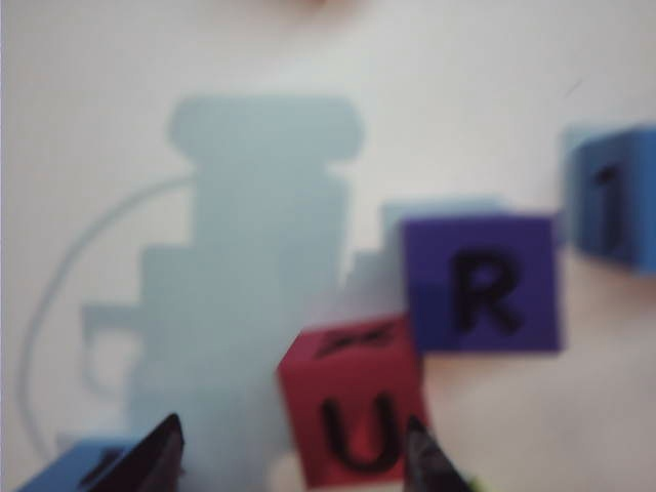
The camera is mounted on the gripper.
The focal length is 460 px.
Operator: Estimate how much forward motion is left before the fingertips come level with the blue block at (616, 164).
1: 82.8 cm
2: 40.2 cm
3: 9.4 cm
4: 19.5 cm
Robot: 3
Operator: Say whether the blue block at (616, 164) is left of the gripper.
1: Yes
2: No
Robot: 2
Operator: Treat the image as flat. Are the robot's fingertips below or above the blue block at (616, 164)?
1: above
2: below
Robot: 2
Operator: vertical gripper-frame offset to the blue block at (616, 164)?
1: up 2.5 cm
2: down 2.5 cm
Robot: 1
